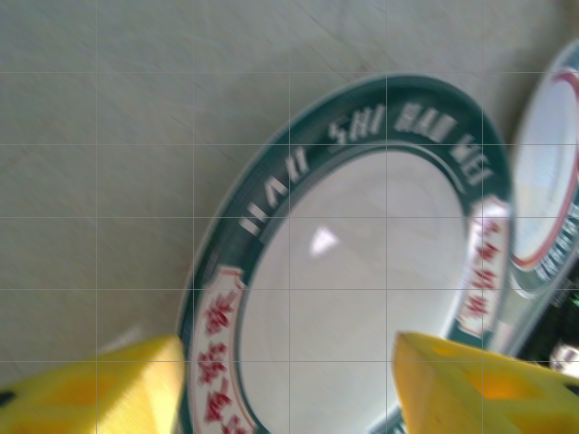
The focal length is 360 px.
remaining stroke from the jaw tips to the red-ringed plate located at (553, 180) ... 19.8 centimetres
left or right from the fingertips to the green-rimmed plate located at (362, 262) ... Right
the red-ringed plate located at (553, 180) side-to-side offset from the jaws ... Right: 21.5 centimetres
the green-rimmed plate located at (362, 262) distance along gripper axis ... 6.3 centimetres
